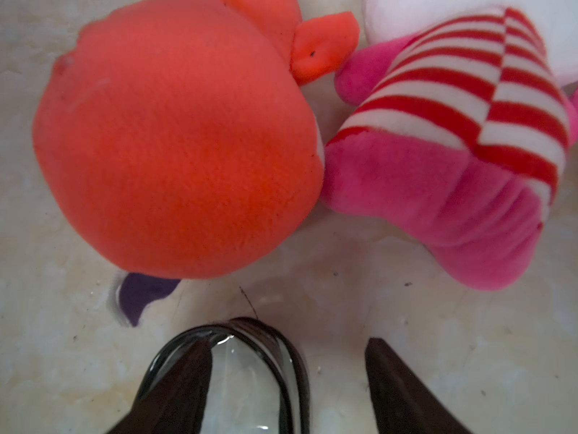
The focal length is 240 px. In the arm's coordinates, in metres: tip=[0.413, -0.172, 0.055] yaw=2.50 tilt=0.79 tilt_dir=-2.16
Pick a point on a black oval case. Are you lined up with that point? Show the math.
Black oval case: at (256, 375)
Where the gripper would land, going straight down: (291, 336)
Error right in the image ≈ -0.020 m
Error up in the image ≈ -0.019 m
Image right, in the arm's axes = (cos(yaw), sin(yaw)) = (cos(2.50), sin(2.50)) = (-0.801, 0.598)
Image up, in the arm's axes = (-sin(yaw), cos(yaw)) = (-0.598, -0.801)
Move = error right × image right + error up × image up = -0.020 × (-0.801, 0.598) + (-0.019) × (-0.598, -0.801) = (0.027, 0.003) m
Goal = tip + move = (0.413, -0.172) + (0.027, 0.003) = (0.440, -0.169) m
Length of the move = √(0.027² + 0.003²) = 0.027 m
Lined up (within 0.02 m)? 0.027 ≥ 0.02, so no
